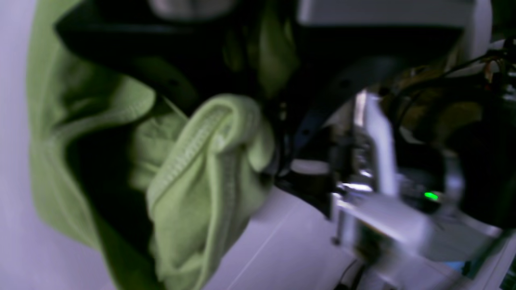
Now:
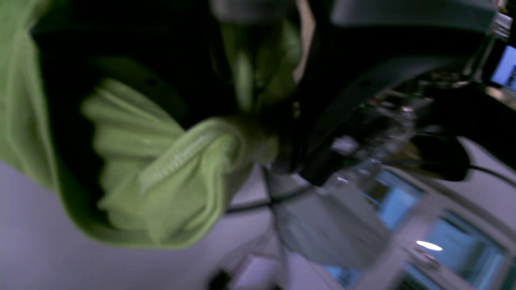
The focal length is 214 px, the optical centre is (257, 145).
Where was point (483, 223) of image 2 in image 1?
out of view
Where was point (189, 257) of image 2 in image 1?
[311, 279]
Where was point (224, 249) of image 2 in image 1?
[339, 266]
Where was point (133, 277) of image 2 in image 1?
out of view
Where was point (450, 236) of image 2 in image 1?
out of view
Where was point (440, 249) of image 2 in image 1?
out of view
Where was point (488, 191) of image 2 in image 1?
out of view
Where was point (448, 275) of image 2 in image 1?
out of view
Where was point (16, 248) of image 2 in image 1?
out of view
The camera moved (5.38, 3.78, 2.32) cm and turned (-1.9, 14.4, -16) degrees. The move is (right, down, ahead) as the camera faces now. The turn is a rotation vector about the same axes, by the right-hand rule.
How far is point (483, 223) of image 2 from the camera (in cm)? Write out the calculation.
Same point in image 1: out of view, so can't triangulate
Depth ≈ 137.5 cm
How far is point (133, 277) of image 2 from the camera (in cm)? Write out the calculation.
Same point in image 1: out of view, so can't triangulate
Depth ≈ 35.0 cm
